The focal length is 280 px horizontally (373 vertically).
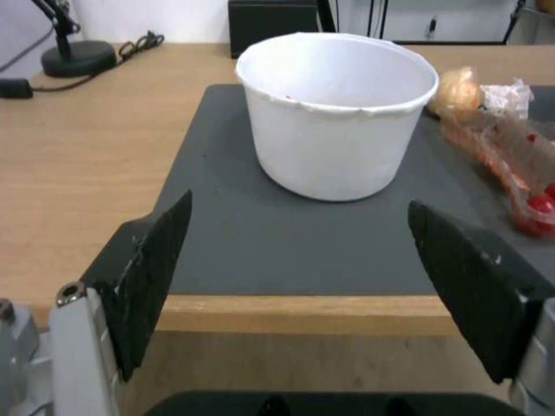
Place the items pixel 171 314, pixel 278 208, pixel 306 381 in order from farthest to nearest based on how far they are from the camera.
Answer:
pixel 306 381
pixel 278 208
pixel 171 314

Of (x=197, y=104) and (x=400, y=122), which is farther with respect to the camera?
(x=197, y=104)

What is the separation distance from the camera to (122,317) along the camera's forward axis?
77 mm

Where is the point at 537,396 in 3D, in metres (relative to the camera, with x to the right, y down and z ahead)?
(0.064, 0.035, 0.070)

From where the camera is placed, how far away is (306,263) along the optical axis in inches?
10.27

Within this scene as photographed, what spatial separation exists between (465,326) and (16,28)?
95.5 centimetres

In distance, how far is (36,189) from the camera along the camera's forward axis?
333mm

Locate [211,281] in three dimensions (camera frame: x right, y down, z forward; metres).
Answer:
(-0.058, 0.048, 0.248)

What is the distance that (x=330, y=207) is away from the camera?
310 mm

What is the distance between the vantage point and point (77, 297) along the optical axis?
0.236ft

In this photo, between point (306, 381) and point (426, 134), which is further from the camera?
point (306, 381)

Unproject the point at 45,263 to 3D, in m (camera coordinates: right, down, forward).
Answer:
(-0.215, 0.038, 0.259)

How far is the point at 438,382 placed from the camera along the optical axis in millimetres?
941

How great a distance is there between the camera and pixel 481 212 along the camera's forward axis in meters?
0.306

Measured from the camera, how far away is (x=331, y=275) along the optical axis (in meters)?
0.252

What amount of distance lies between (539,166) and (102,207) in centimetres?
51.3

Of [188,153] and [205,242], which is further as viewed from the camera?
[188,153]

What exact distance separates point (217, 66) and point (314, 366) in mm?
778

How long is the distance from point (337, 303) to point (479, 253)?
160mm

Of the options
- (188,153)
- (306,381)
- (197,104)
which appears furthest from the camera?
(306,381)

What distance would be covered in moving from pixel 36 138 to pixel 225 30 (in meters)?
0.489

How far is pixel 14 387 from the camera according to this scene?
0.068 m

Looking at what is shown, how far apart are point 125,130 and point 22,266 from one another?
0.708ft
